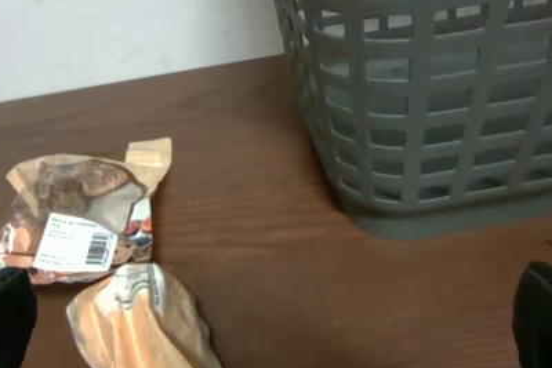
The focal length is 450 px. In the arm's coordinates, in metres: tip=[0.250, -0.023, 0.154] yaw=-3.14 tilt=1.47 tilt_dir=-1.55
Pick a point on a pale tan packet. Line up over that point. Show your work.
Pale tan packet: pixel (140, 330)
Spot straight below the gripper: below the picture
Gap right in the picture ≈ -0.067 m
Gap up in the picture ≈ 0.073 m
Picture right, in the arm's axes = (cos(yaw), sin(yaw)) = (cos(-3.14), sin(-3.14)) = (-1.000, -0.002)
Picture up, in the arm's axes = (-sin(yaw), cos(yaw)) = (0.002, -1.000)
Move = gap right × picture right + gap up × picture up = -0.067 × (-1.000, -0.002) + 0.073 × (0.002, -1.000) = (0.067, -0.073) m
Target = tip + move = (0.250, -0.023) + (0.067, -0.073) = (0.317, -0.096) m
Length of the move = √(0.067² + (-0.073)²) = 0.099 m
Lined up already (within 0.02 m)? 0.099 ≥ 0.02, so no
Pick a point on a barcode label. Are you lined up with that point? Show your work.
Barcode label: pixel (79, 244)
Spot straight below the gripper: below the picture
Gap right in the picture ≈ -0.132 m
Gap up in the picture ≈ 0.155 m
Picture right, in the arm's axes = (cos(yaw), sin(yaw)) = (cos(-3.14), sin(-3.14)) = (-1.000, -0.002)
Picture up, in the arm's axes = (-sin(yaw), cos(yaw)) = (0.002, -1.000)
Move = gap right × picture right + gap up × picture up = -0.132 × (-1.000, -0.002) + 0.155 × (0.002, -1.000) = (0.132, -0.155) m
Target = tip + move = (0.250, -0.023) + (0.132, -0.155) = (0.382, -0.178) m
Length of the move = √(0.132² + (-0.155)²) = 0.204 m
Lined up (within 0.02 m)? 0.204 ≥ 0.02, so no
